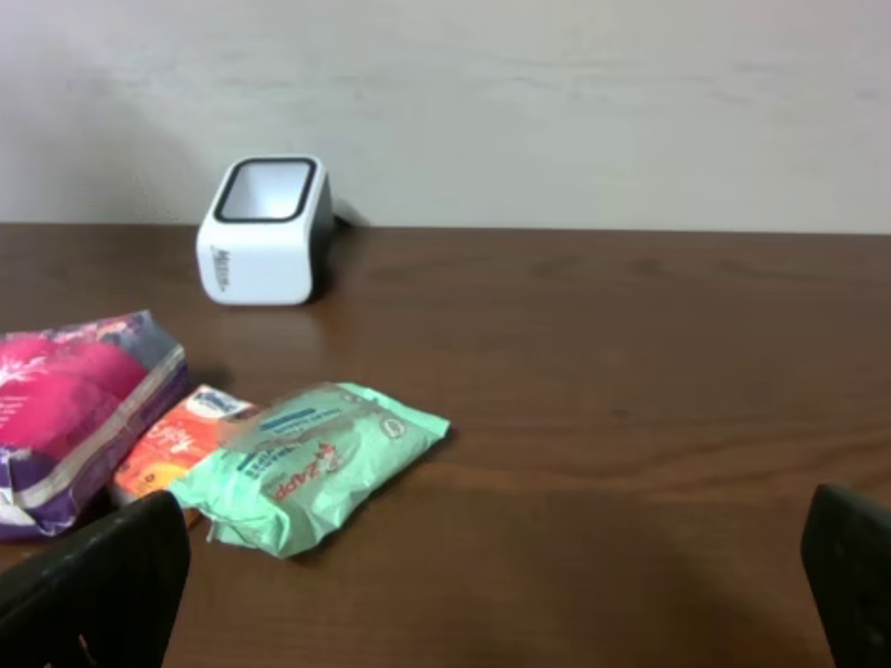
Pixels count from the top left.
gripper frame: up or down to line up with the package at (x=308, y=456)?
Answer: down
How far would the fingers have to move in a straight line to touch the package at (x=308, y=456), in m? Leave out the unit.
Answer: 0.22
